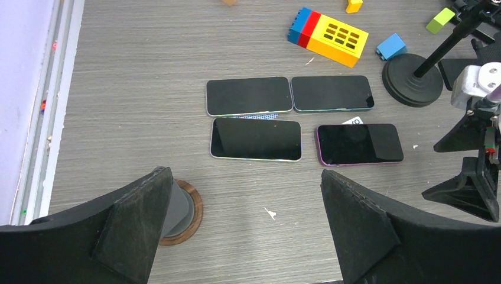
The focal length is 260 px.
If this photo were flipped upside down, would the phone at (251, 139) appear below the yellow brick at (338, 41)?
No
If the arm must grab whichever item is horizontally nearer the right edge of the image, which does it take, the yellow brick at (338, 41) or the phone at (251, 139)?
The yellow brick
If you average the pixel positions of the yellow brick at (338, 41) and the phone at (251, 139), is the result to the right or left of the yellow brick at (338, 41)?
Left
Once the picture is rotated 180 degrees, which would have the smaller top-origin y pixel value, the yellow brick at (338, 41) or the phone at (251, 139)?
The phone
